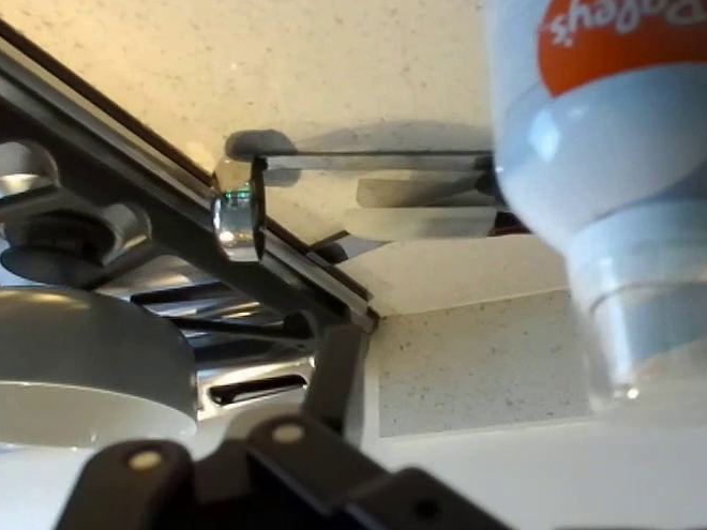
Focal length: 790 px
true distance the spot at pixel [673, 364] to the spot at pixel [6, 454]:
0.853 m
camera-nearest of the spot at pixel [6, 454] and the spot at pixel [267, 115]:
the spot at pixel [267, 115]
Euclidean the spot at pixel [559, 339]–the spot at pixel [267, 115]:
0.307 m
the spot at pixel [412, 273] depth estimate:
0.568 m
